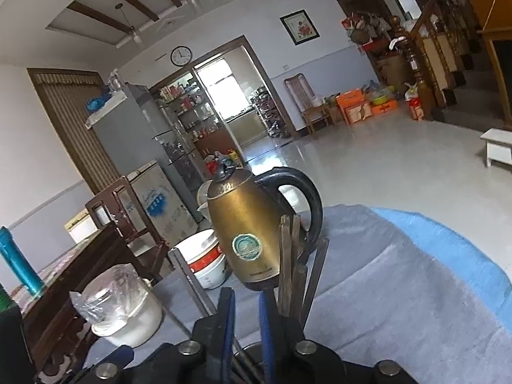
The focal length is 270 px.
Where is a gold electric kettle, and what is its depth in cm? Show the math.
Location: (247, 206)
Edge pixels: (257, 290), (267, 171)
Size in the image = √((267 - 257)² + (290 - 171)²) = 119 px
Real size ≈ 21.9 cm
Distance = focal length × real size / size in the image = 270 × 21.9 / 119 = 49.7 cm
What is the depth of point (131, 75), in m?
3.889
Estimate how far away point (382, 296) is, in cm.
34.5
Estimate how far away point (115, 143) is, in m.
2.721
